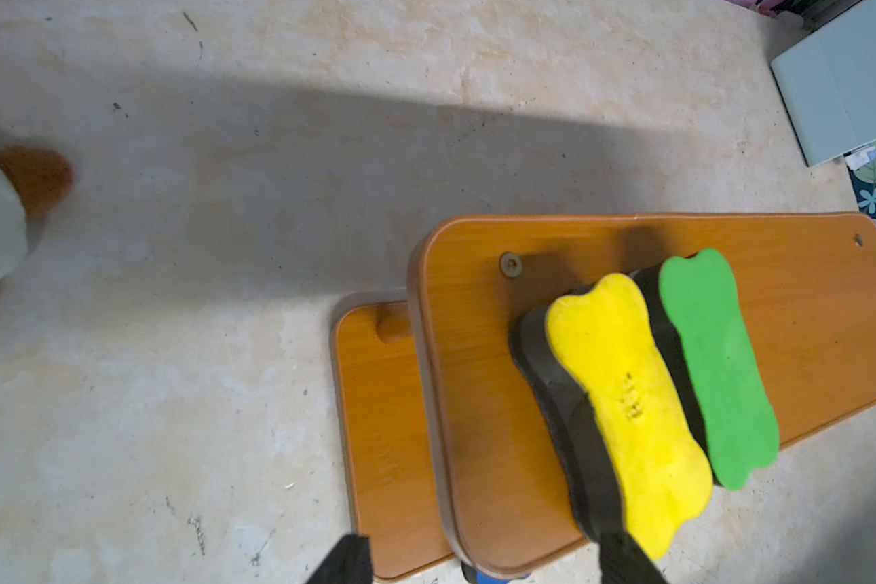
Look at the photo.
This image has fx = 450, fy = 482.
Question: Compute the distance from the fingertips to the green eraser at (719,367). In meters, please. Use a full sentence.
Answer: The green eraser at (719,367) sits 0.098 meters from the gripper's fingertips.

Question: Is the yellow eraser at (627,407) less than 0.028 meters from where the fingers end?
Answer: no

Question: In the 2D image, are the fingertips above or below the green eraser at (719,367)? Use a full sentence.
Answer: In the 2D image, the fingertips are below the green eraser at (719,367).

